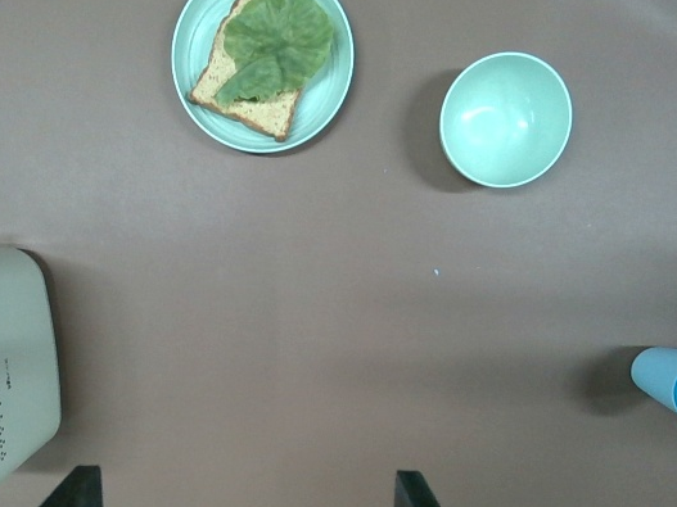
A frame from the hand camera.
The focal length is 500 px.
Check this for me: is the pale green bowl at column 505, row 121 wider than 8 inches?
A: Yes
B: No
B
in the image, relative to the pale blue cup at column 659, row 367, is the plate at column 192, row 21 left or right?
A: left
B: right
A
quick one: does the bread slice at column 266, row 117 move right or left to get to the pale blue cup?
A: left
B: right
B
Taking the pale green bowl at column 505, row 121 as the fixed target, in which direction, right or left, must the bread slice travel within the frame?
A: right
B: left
A
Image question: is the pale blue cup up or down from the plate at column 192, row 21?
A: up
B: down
B
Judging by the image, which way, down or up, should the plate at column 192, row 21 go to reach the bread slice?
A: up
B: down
B
